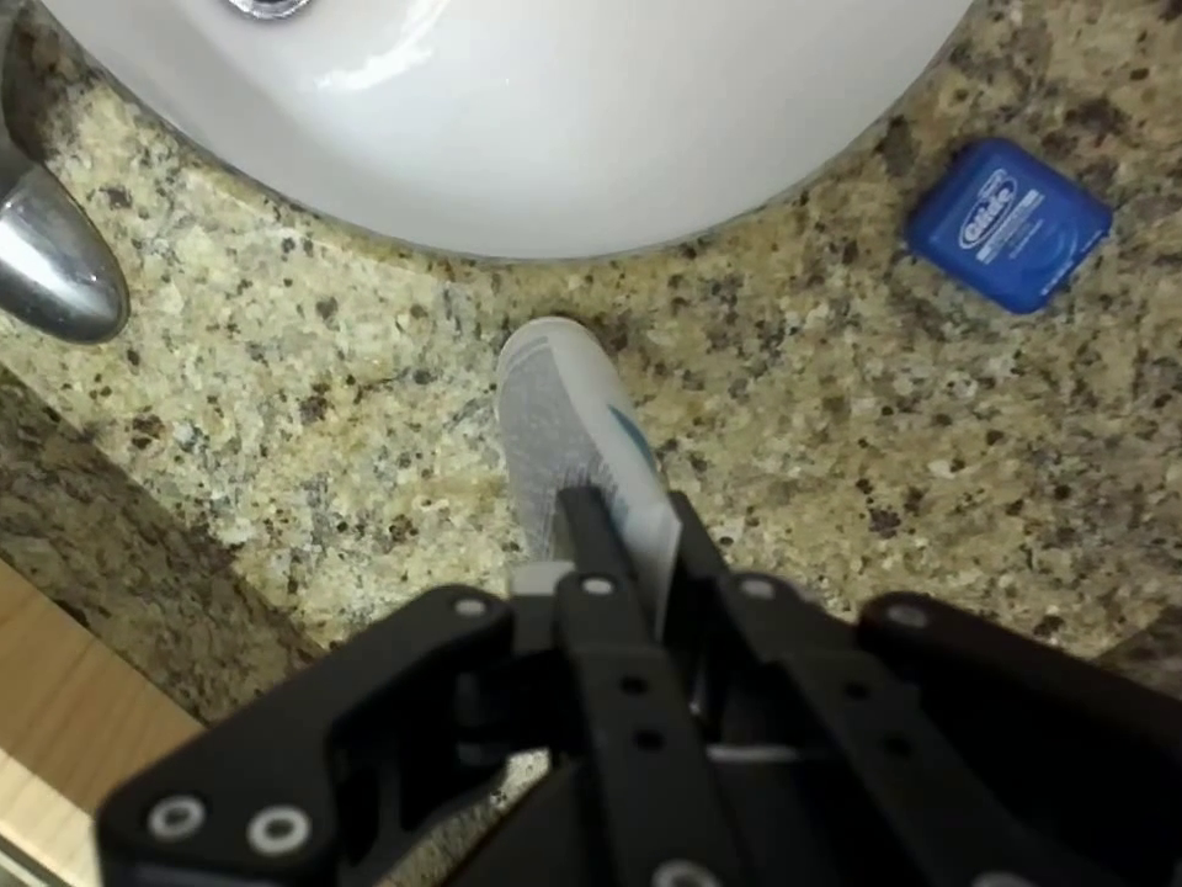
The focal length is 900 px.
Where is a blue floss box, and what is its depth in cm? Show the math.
Position in the image: (1010, 226)
Edge pixels: (937, 181), (1074, 270)
Span in the image = sqrt((1074 - 937)^2 + (270 - 181)^2) = 163 px
Real span ≈ 5.2 cm
Depth = focal length * real span / span in the image = 900 * 5.2 / 163 = 28.7 cm
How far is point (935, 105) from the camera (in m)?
0.29
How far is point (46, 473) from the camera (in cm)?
33.0
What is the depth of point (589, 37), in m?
0.29
